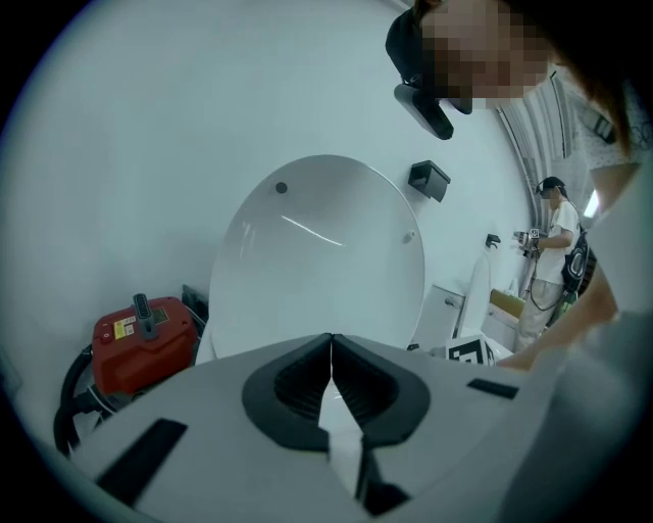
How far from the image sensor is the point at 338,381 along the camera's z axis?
0.097 metres

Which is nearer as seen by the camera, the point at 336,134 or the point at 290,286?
the point at 290,286

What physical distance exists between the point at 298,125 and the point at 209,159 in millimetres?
321

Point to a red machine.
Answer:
[142,343]

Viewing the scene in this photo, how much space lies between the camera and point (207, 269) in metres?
0.464

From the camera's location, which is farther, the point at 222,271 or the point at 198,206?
the point at 198,206

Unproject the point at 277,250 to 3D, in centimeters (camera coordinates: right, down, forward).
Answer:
(-6.8, -1.3, 19.8)

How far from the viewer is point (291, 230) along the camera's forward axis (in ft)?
0.671

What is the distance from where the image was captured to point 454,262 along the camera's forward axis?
2.877 feet

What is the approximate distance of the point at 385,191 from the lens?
257 millimetres

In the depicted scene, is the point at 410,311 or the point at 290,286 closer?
the point at 290,286

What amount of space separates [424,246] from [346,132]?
66.2 cm

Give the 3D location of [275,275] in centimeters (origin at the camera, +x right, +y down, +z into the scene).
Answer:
(-7.0, 1.9, 19.9)

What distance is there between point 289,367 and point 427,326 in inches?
31.97

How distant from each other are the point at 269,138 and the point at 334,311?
0.559m

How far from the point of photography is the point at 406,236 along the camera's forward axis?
0.286 meters

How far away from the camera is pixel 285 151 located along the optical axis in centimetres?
44.6

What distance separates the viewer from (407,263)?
0.949 feet
